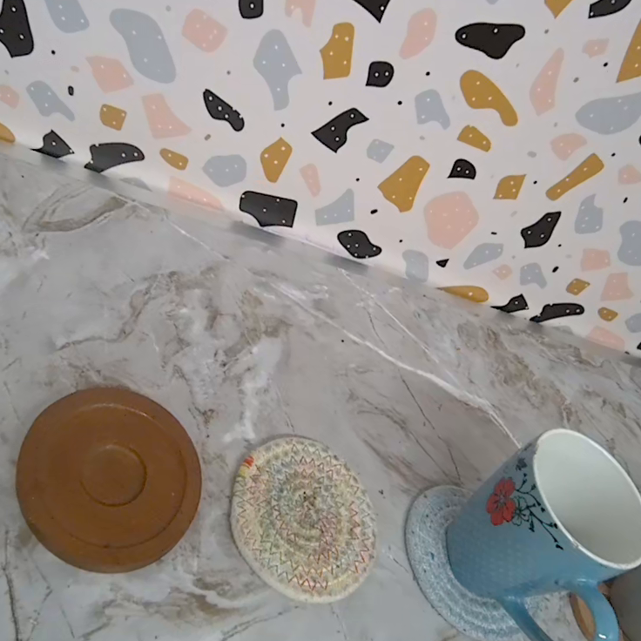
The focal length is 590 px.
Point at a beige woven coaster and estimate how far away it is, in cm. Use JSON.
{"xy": [306, 520], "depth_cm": 38.8}
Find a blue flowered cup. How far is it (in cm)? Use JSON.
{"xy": [536, 529], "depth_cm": 33.2}
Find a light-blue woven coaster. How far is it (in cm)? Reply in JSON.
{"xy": [432, 546], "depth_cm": 41.4}
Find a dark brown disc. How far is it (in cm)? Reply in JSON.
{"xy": [110, 476], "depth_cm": 35.4}
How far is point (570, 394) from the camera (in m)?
0.584
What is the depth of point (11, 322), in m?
0.396
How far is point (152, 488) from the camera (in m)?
0.358
